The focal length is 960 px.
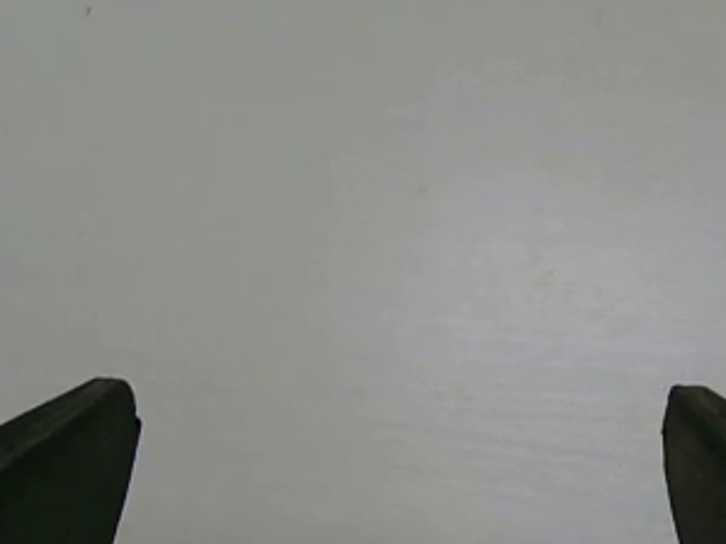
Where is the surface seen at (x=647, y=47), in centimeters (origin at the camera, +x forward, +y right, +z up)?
(42.0, 12.7, 10.0)

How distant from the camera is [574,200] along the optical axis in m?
0.40

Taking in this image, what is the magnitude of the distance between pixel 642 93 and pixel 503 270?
0.10 m

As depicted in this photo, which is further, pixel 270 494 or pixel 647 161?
pixel 647 161

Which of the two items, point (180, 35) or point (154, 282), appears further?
point (180, 35)

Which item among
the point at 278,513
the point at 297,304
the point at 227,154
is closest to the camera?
the point at 278,513

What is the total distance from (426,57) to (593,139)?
8.4cm

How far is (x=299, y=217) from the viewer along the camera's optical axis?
0.41 meters

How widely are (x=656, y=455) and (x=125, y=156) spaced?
262 millimetres

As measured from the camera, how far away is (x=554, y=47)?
425 mm

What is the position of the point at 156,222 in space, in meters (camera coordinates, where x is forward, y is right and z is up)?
(0.422, -0.089, 0.021)

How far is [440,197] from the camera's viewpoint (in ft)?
1.34

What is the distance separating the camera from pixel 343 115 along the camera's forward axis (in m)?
0.43

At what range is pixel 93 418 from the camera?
0.14 meters

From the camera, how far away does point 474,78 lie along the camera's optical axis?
1.394 ft

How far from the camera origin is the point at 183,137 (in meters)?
0.43

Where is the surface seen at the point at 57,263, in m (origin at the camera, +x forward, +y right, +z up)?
(0.421, -0.132, 0.003)

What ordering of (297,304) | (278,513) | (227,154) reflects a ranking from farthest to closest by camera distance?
(227,154)
(297,304)
(278,513)

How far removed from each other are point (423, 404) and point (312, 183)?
109 millimetres

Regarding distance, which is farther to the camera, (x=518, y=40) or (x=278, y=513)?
(x=518, y=40)

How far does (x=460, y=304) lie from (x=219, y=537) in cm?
13.3

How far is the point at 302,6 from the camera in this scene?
447mm

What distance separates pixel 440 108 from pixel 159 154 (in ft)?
0.42
